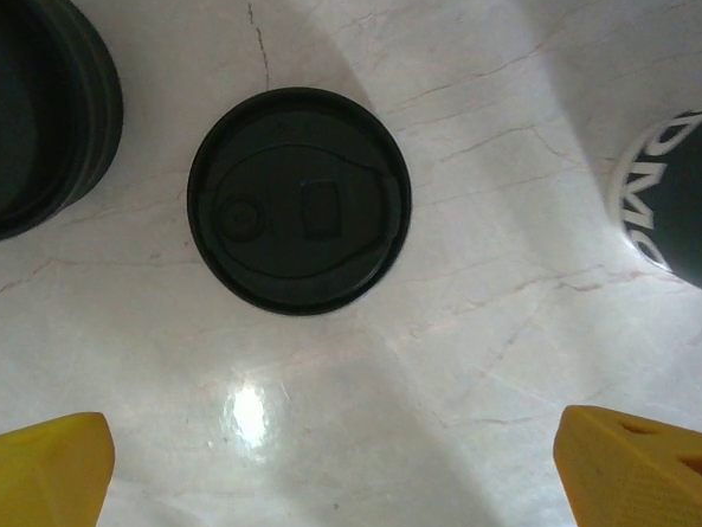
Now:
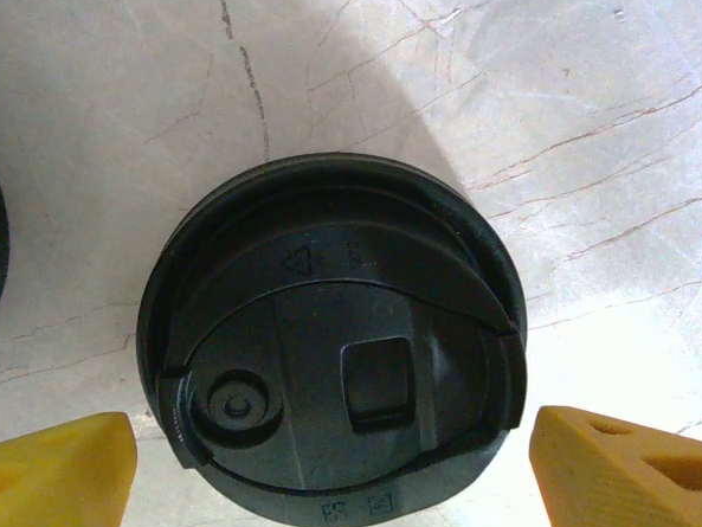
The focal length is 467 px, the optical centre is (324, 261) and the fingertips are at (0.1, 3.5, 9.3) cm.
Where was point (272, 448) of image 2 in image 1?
[260, 244]
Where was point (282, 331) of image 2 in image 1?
[268, 172]
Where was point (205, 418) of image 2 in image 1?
[223, 224]
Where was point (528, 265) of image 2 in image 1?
[416, 163]
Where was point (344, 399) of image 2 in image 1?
[300, 216]
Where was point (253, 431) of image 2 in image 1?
[250, 234]
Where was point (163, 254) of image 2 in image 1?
[207, 136]
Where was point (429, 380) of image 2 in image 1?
[348, 210]
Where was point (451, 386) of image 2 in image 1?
[360, 215]
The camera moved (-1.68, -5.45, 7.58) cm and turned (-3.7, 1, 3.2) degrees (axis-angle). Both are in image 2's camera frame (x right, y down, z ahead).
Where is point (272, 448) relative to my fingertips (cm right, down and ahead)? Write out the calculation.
In image 1: (260, 244)
Lens distortion: small
Corrected for the turn = (260, 244) rotated by (3.7, -1, -3.2) degrees = (250, 217)
Parallax in y = 217 - 448 = -231 px
Pixels from centre = 217 - 261 = -44 px
Depth = (focal length * move down - pixels from centre * move ahead) / parallax = (467 * (-5.45) - (-44) * 7.58) / (-231) = (-2545.15 - (-333.52)) / (-231) = -2211.63 / (-231) = 9.6 cm
Right of the camera = (x - centre x) * depth / focal length = (272 - 324) * 9.6 / 467 = -1.1 cm
Down from the camera = (y - centre y) * depth / focal length = (448 - 261) * 9.6 / 467 = 3.8 cm
From the fingertips = (right, down, depth) - fingertips = (-1.1, 3.8, 9.6) - (0.1, 3.5, 9.3) = (-1.2, 0.3, 0.3) cm
Between the fingers? yes
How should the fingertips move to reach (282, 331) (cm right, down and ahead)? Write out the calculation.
In image 1: (268, 172)
Lens distortion: small
Corrected for the turn = (268, 172) rotated by (3.7, -1, -3.2) degrees = (253, 144)
Parallax in y = 144 - 331 = -187 px
Pixels from centre = 144 - 261 = -117 px
Depth = (focal length * move down - pixels from centre * move ahead) / parallax = (467 * (-5.45) - (-117) * 7.58) / (-187) = (-2545.15 - (-886.86)) / (-187) = -1658.29 / (-187) = 8.9 cm
Right of the camera = (x - centre x) * depth / focal length = (282 - 324) * 8.9 / 467 = -0.8 cm
Down from the camera = (y - centre y) * depth / focal length = (331 - 261) * 8.9 / 467 = 1.3 cm
From the fingertips = (right, down, depth) - fingertips = (-0.8, 1.3, 8.9) - (0.1, 3.5, 9.3) = (-0.9, -2.2, -0.4) cm
Between the fingers? no
